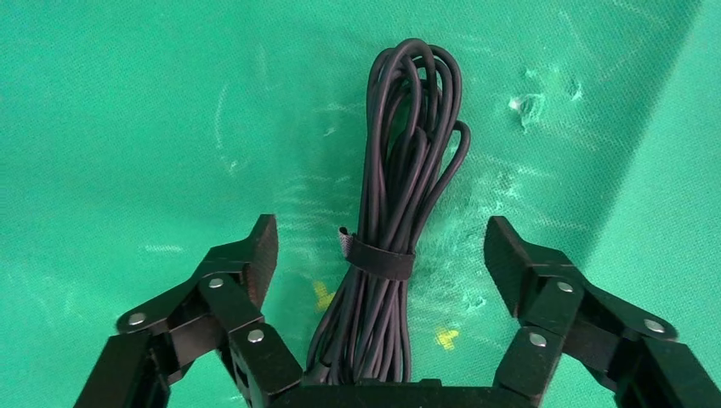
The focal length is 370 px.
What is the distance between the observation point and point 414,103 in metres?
0.141

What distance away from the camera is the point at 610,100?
15.2 cm

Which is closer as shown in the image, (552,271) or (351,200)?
(552,271)

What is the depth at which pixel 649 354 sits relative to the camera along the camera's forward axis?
86 millimetres

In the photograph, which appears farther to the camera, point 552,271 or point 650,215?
point 650,215

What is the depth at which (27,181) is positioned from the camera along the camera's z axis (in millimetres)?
175

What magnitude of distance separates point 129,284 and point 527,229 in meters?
0.191

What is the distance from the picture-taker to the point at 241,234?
17.3 cm

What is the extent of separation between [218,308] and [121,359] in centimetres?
2.3

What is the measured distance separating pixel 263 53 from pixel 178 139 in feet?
0.179

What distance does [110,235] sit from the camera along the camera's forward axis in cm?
17.8

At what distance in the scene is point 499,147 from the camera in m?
0.158

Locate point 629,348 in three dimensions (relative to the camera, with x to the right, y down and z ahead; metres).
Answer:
(0.069, 0.036, 0.094)

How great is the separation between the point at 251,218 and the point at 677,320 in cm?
20.2

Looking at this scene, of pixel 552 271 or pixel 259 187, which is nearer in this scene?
pixel 552 271

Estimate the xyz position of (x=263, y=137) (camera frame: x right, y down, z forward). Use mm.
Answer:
(-44, -32, 164)

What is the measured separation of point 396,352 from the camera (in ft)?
0.527

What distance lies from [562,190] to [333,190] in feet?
0.328

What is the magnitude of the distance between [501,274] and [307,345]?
99 millimetres

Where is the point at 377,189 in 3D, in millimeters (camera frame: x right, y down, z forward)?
(6, -7, 143)

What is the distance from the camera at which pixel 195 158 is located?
0.168 metres
